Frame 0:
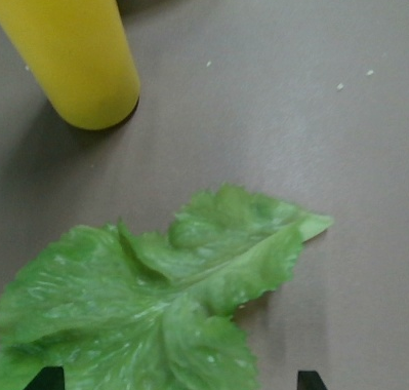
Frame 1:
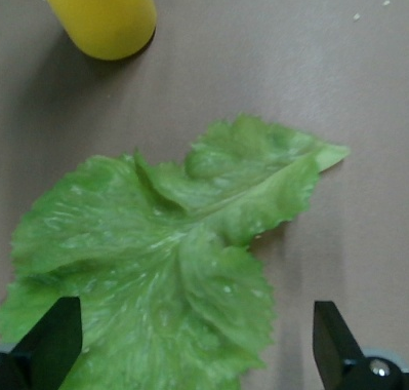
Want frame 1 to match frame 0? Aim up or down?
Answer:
Up.
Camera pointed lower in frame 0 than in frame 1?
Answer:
No.
